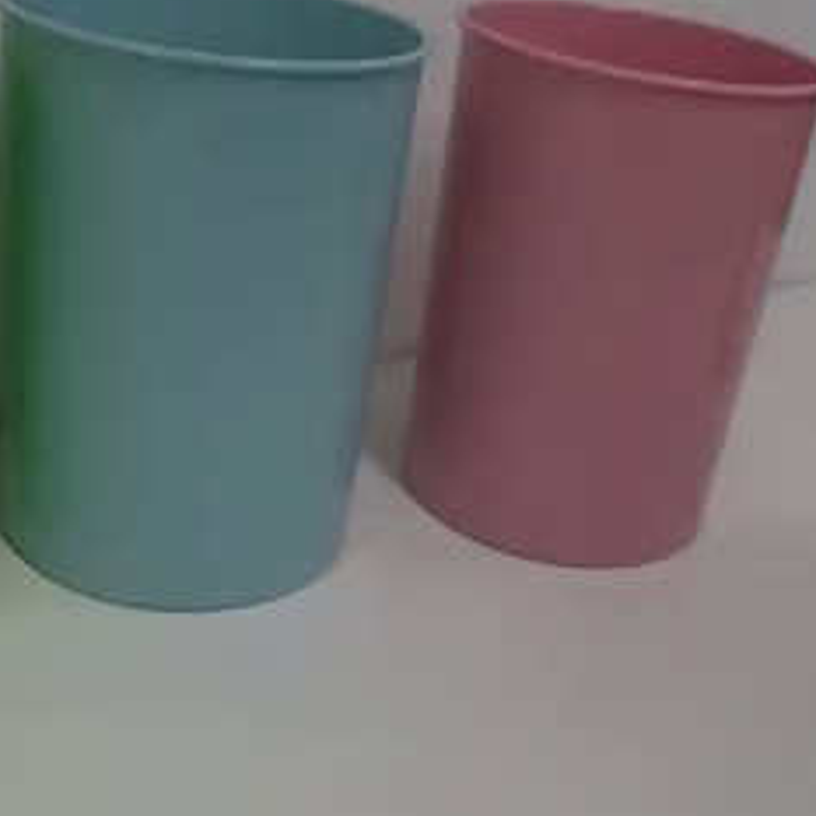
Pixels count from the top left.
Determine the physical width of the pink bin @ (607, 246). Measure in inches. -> 5.3
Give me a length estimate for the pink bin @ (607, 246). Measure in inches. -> 10.1
